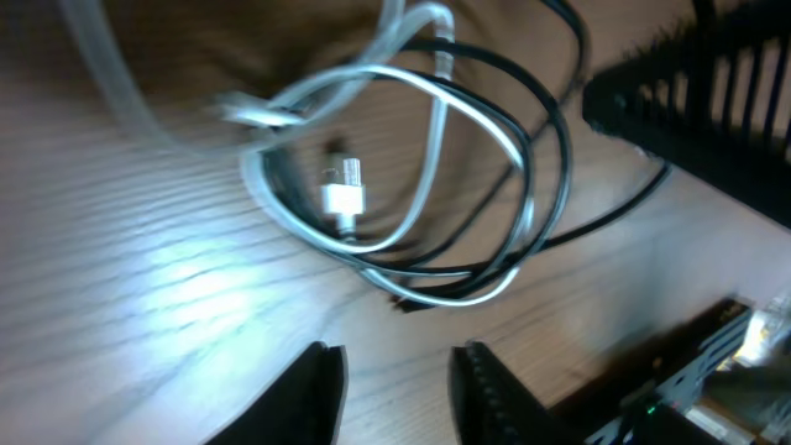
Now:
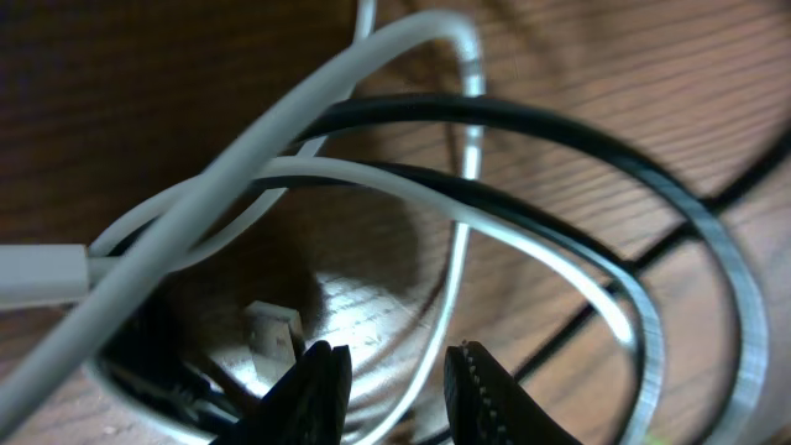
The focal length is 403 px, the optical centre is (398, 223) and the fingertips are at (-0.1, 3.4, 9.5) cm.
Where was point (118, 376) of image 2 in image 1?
[270, 174]
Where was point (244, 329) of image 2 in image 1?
[327, 166]
